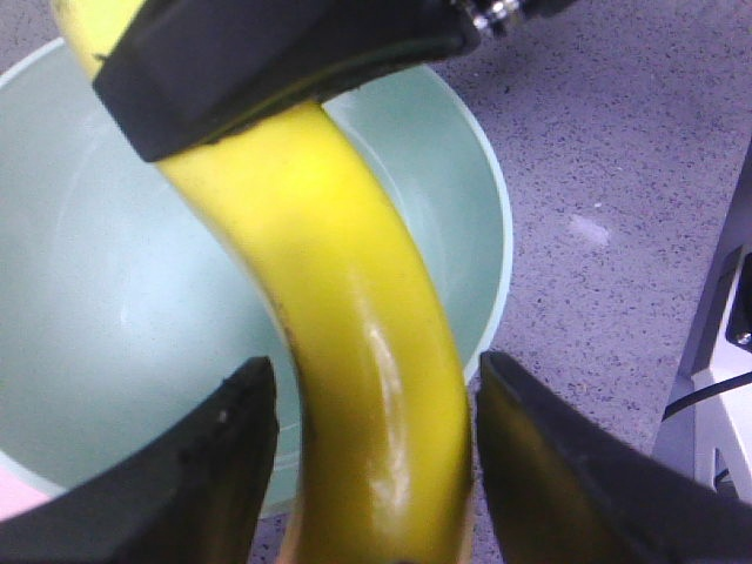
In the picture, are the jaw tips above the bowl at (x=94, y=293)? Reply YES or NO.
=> NO.
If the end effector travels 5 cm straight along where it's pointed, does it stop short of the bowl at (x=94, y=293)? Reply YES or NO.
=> YES.
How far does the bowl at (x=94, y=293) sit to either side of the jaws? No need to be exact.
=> Left by 11 cm.
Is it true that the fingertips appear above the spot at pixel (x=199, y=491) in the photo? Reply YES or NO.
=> YES.
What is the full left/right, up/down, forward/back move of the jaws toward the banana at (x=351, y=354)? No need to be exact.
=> Left by 0 cm, up by 2 cm and back by 1 cm.
